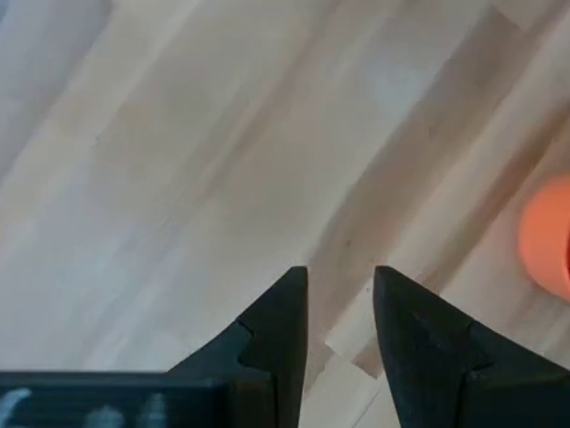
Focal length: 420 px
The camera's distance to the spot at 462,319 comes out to 2.9 in.
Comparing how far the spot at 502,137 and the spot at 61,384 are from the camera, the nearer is the spot at 61,384.
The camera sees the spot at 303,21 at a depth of 9.7 in.
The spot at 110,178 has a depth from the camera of 9.8 in.
